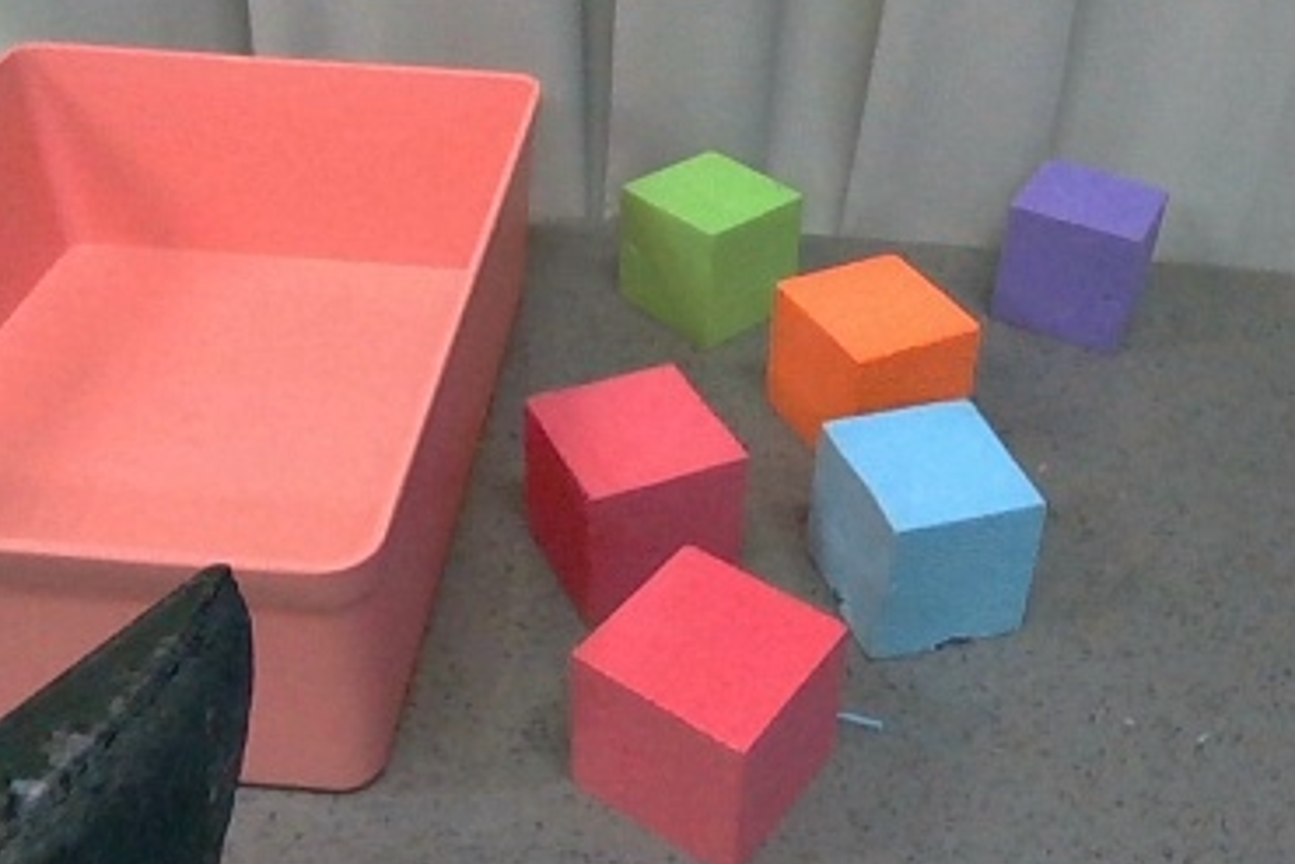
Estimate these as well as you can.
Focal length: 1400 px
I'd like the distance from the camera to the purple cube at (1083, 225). I'd estimate 63.0 cm.
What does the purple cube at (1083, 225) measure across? Best guess: 6.4 cm.
